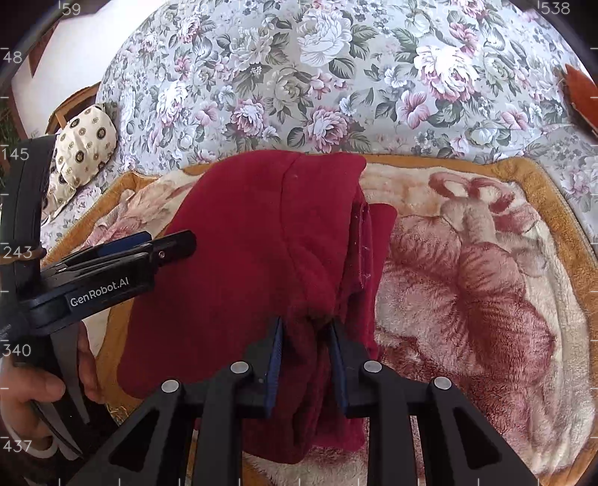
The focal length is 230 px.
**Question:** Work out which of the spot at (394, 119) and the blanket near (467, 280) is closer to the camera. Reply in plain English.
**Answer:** The blanket near (467, 280), it seems.

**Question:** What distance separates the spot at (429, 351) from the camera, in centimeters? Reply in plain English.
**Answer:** Estimated at 13.1 centimetres.

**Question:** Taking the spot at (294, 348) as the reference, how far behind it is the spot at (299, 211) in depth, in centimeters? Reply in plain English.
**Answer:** Looks like 5.0 centimetres.

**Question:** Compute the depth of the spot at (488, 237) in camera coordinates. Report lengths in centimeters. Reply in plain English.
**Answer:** It's roughly 17.6 centimetres from the lens.

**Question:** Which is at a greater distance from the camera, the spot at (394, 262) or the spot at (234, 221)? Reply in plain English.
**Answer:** The spot at (394, 262) is further.

